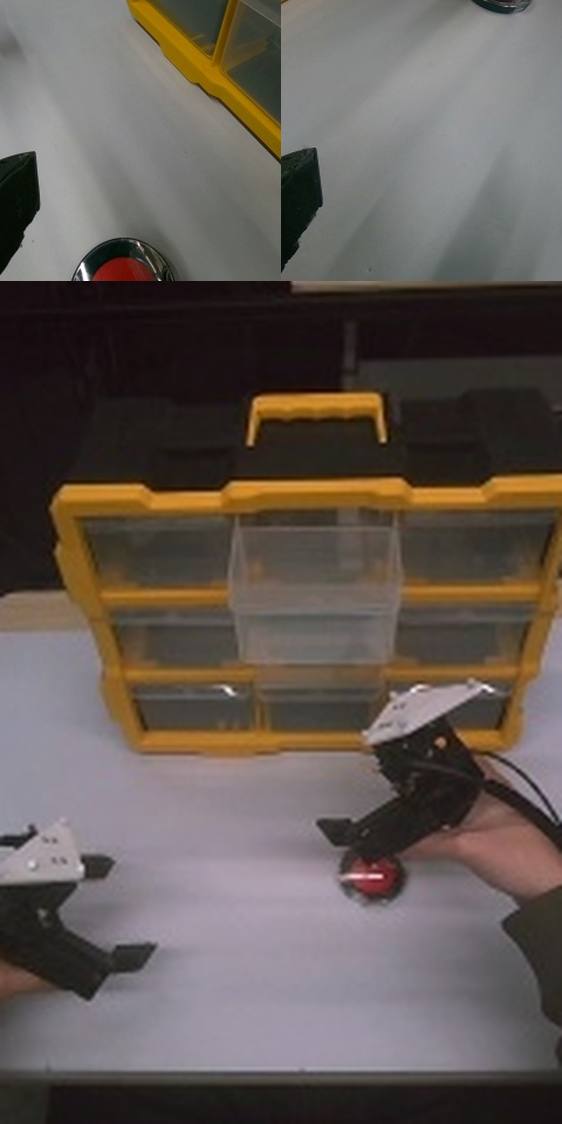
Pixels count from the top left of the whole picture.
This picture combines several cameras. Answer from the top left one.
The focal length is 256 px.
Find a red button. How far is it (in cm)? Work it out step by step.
Location: (125, 269)
Edge pixels: (97, 269), (148, 269)
Size in pixels = 148 - 97 = 51 px
Real size: about 3.0 cm
Depth = focal length * real size / size in pixels = 256 * 3.0 / 51 = 15.1 cm
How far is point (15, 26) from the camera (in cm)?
29.3
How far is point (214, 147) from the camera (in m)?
0.201
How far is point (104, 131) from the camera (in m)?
0.212
